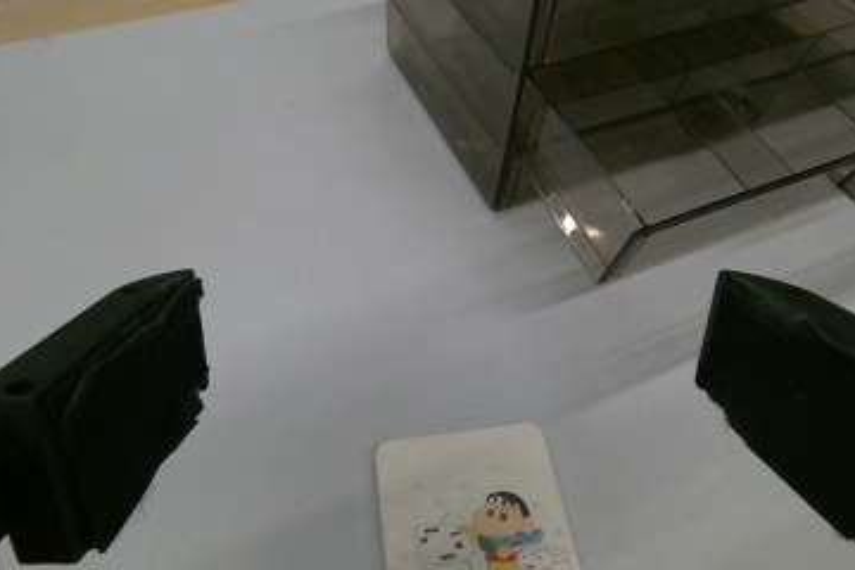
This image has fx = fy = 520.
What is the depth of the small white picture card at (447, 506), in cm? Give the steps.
Real span ≈ 5.7 cm
Endpoints: (380, 513), (560, 495)
Apparent span = √((560 - 380)² + (513 - 495)²) = 181 px
Distance = focal length × real span / apparent span = 520 × 5.7 / 181 = 16.4 cm
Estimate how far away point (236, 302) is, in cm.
20.5
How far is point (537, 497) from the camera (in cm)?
16.3
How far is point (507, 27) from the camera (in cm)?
17.4
